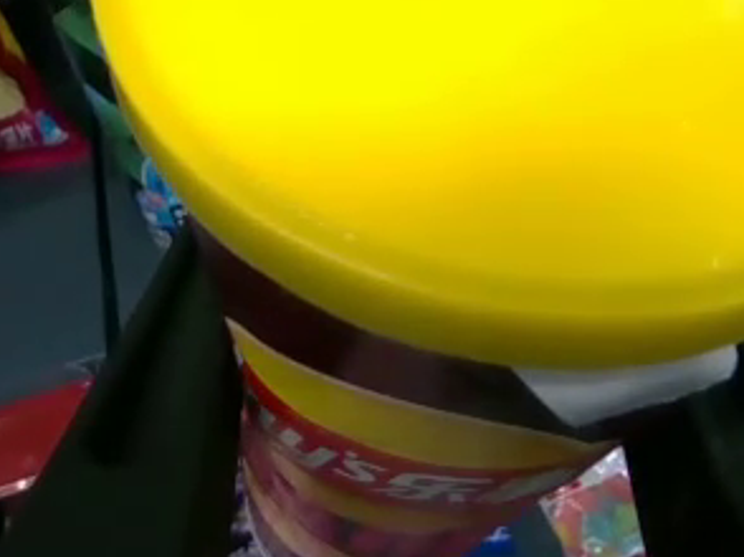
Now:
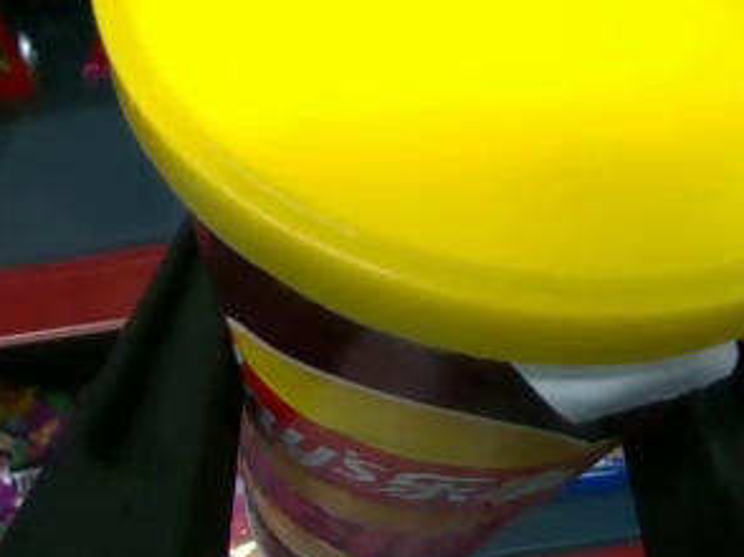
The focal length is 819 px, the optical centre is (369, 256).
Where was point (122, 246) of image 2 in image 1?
out of view
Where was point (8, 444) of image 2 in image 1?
out of view
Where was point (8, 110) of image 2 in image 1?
out of view
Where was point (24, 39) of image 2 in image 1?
out of view
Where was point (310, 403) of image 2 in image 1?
on the gripper
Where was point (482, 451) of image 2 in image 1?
on the gripper
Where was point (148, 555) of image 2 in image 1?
on the gripper
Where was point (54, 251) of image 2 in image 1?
out of view
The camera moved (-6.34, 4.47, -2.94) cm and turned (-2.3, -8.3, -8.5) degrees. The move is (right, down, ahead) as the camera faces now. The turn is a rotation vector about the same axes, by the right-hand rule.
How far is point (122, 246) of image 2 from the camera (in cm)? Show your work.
Same point in image 1: out of view, so can't triangulate
Depth ~ 40.9 cm
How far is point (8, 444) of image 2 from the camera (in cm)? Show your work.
Same point in image 1: out of view, so can't triangulate
Depth ~ 83.4 cm
